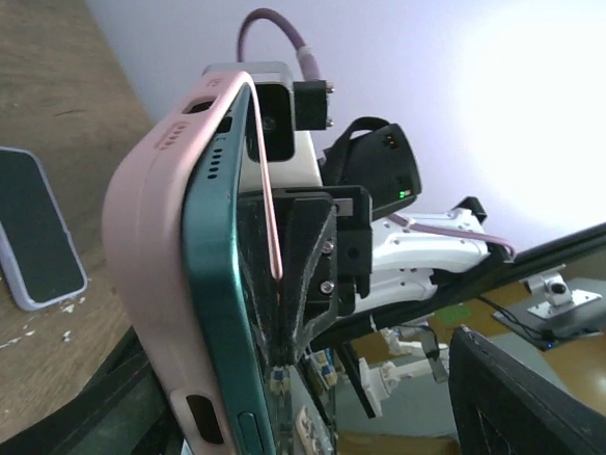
Compared with the fingertips, the phone seen at (30,237) sits off to the side by 0.26 m left.
Relative to my fingers, the pink case seen at (141,221) is on my left.
To bring the jaws onto the pink case seen at (141,221) vertically in the wrist view, the gripper should travel 0.04 m up.
